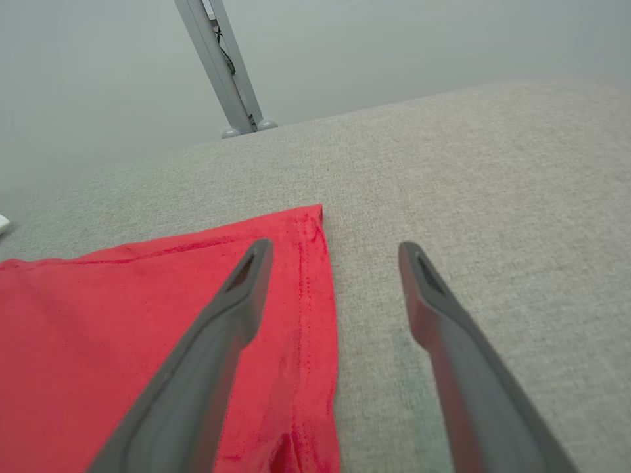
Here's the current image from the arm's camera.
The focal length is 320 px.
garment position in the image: (85, 341)
